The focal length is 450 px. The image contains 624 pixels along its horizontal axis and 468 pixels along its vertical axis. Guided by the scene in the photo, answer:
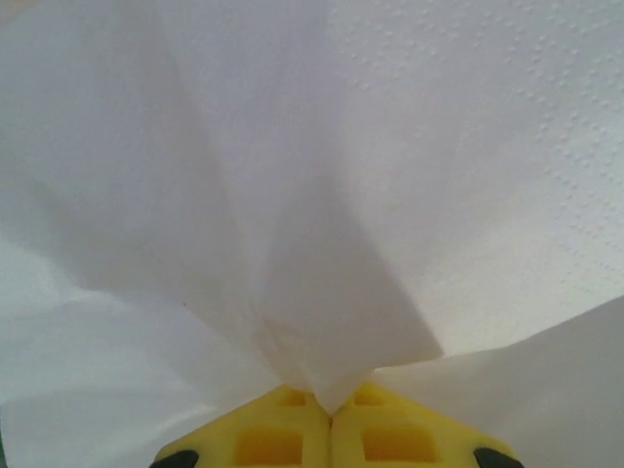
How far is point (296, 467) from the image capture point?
2.37 inches

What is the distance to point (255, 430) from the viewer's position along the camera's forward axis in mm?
71

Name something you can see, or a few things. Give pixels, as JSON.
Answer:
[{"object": "white tissue", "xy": [340, 188]}]

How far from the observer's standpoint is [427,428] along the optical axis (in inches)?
2.73

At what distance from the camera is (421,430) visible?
7.0cm

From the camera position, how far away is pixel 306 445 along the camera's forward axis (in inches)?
2.61
